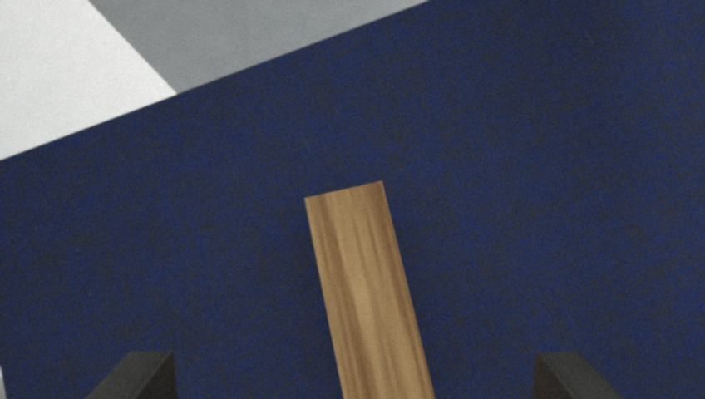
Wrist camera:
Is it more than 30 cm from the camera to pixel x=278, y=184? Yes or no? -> No
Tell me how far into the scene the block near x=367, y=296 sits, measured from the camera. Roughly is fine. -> 17 cm
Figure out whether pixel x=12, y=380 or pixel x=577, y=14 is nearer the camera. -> Pixel x=12, y=380
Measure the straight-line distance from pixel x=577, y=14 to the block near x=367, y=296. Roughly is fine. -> 22 cm
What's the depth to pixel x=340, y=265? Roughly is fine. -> 18 cm
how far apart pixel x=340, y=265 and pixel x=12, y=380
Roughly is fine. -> 19 cm
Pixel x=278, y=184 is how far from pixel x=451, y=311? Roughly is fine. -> 12 cm
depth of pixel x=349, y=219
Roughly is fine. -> 18 cm
